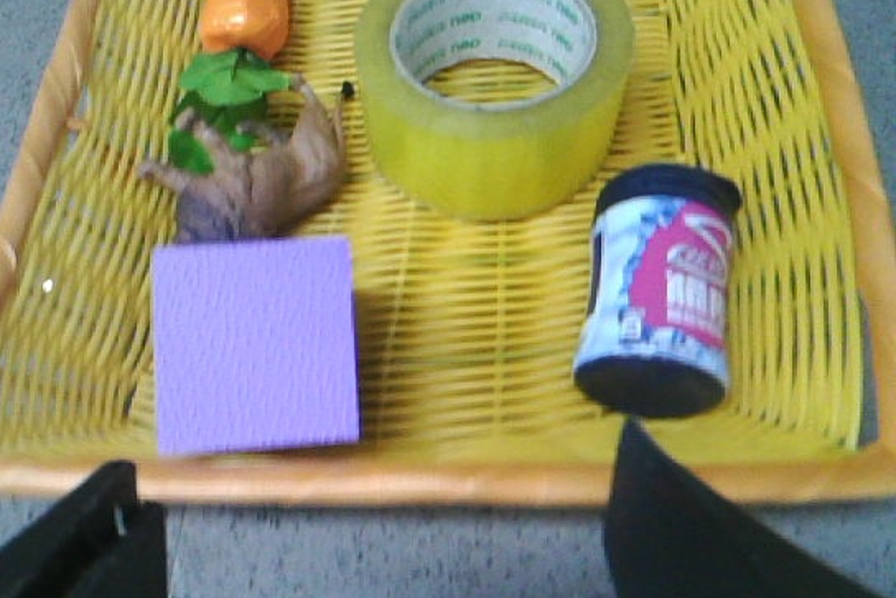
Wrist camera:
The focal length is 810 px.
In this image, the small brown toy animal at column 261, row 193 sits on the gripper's left.
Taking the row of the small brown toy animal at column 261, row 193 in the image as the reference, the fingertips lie below it.
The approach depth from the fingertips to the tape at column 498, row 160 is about 8.1 in.
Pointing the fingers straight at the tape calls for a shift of 1.8 in to the right and 0.4 in up.
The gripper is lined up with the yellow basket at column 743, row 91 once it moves 5.7 in to the right and 1.2 in up.
